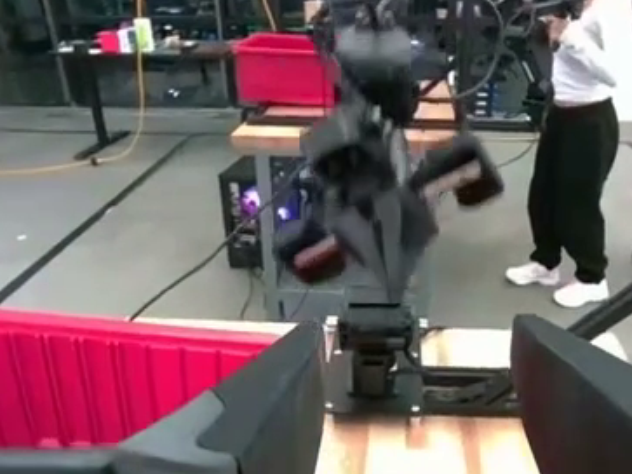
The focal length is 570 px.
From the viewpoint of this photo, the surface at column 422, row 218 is 43 cm away.
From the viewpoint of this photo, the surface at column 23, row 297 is 260 cm away.
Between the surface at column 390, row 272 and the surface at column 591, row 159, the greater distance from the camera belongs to the surface at column 591, row 159.
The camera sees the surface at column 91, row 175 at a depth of 400 cm.
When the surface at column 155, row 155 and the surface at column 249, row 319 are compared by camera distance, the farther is the surface at column 155, row 155.
